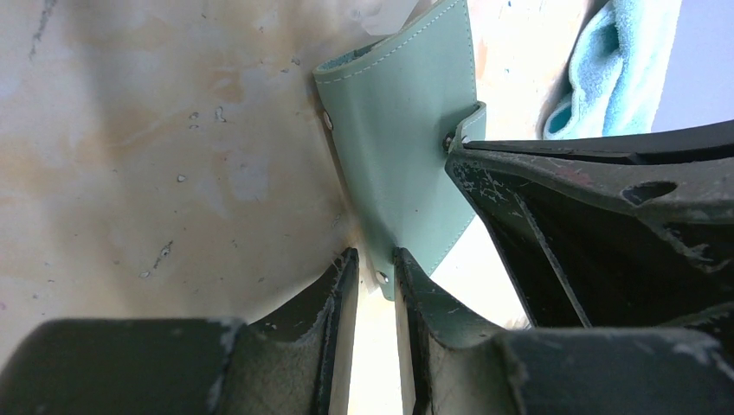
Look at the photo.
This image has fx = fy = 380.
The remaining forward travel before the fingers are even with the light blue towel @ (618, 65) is 7.7 inches.
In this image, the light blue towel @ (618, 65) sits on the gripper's right.
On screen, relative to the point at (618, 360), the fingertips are higher.
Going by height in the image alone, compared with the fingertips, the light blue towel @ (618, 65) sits higher.
